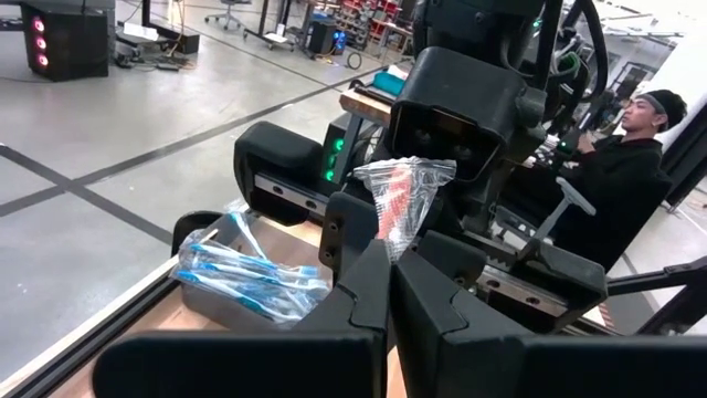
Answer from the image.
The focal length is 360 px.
Estimate the true distance between the person at x=635, y=145 and the point at x=164, y=336. (Unit: cm)
That's roughly 210.0 cm.
Measure the point at x=351, y=40 to the point at x=547, y=310, straight line. (Unit: cm)
That's roughly 607.3 cm.
Estimate, in the real 3D scene, the distance from the point at x=233, y=185 to the point at x=236, y=77. (Unit: cm)
approx 236.5 cm
